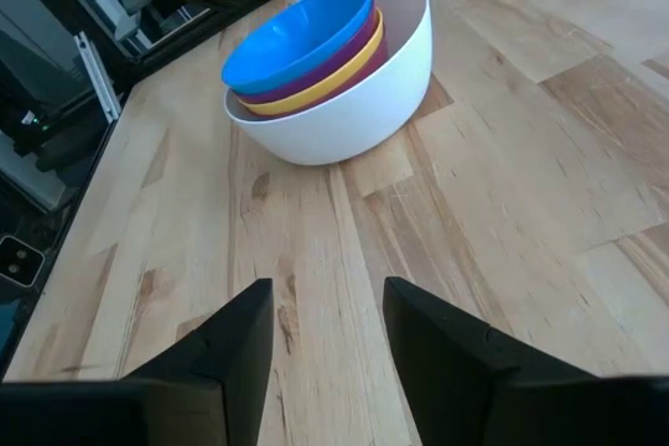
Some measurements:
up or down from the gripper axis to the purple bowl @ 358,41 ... up
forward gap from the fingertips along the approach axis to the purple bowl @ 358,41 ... 16.5 cm
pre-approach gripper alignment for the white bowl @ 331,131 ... 1.4 cm to the right, 2.2 cm up
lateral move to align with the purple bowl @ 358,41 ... 2.9 cm to the right
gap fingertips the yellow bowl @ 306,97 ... 16.6 cm
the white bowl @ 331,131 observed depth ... 24.5 cm
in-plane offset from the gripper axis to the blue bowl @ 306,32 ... 0.1 cm to the right, 8.7 cm up
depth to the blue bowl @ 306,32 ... 32.3 cm
